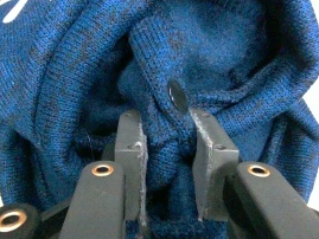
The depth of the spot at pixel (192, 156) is 9cm.
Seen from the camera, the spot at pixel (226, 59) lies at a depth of 11cm.
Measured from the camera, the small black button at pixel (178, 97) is 9cm away.
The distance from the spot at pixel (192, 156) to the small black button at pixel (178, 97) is 2cm.
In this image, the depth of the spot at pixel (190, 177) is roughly 10cm.
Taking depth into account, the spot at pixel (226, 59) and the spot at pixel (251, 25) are 2cm apart.
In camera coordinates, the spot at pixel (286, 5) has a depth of 9cm.
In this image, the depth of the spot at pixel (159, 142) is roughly 9cm.
